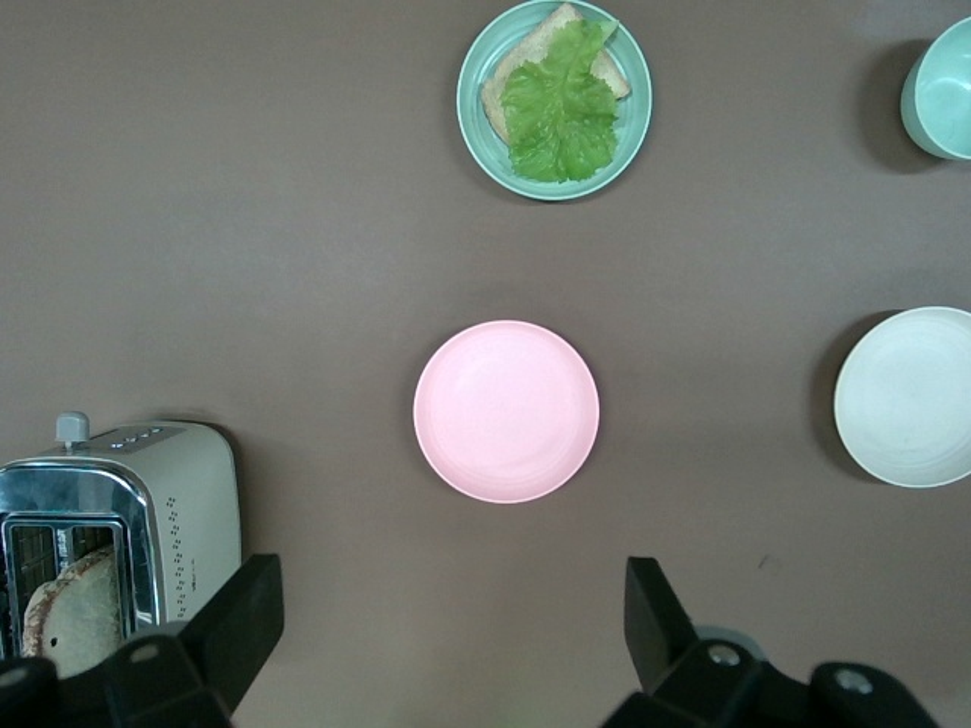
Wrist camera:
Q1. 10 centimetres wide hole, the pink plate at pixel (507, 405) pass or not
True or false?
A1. False

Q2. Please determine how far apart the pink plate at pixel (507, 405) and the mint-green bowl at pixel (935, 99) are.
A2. roughly 54.9 centimetres

